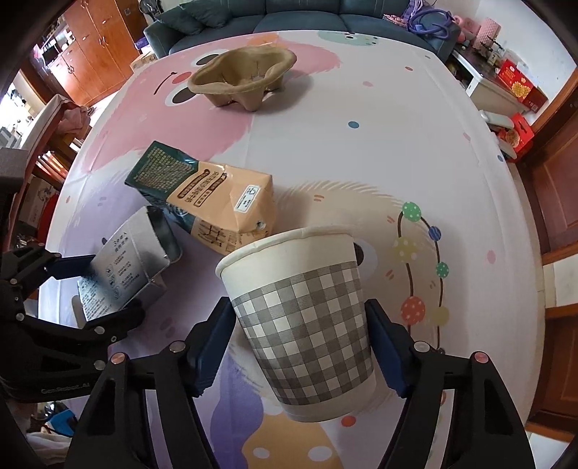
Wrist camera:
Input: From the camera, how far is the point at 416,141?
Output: about 207 mm
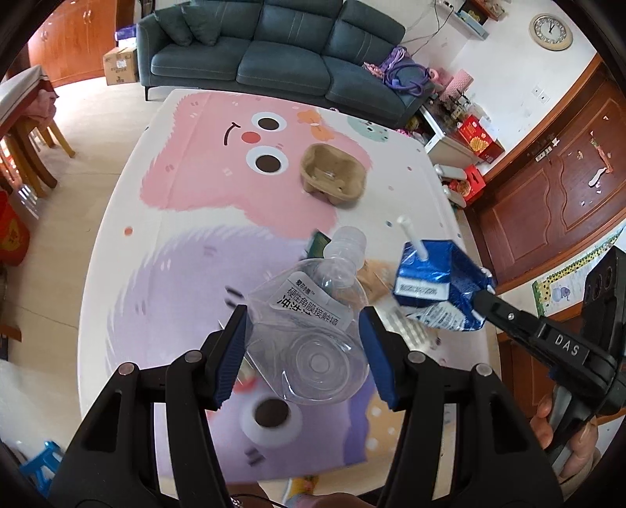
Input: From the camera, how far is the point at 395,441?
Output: about 236 mm
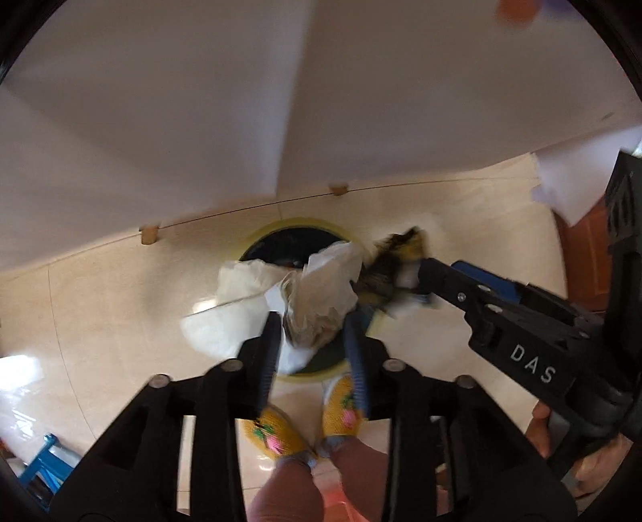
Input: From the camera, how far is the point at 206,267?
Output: about 601 mm
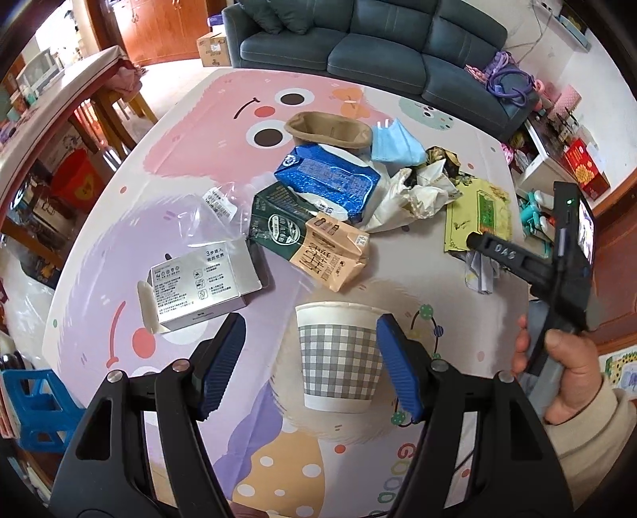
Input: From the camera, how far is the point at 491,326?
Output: about 238 mm
